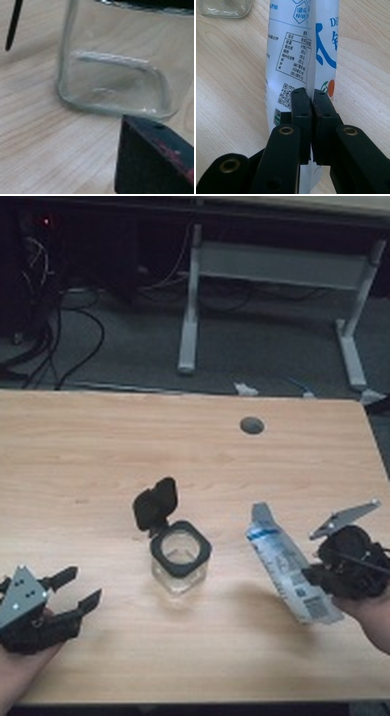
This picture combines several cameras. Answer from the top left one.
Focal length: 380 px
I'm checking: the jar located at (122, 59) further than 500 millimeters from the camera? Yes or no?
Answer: No
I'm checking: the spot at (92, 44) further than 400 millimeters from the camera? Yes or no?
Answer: No
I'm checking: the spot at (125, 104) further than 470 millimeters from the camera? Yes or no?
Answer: No
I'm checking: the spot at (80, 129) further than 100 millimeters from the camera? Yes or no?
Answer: Yes
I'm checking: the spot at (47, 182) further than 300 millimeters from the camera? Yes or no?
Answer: No
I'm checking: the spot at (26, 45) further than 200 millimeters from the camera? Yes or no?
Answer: Yes
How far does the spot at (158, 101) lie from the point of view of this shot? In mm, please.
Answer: 217 millimeters
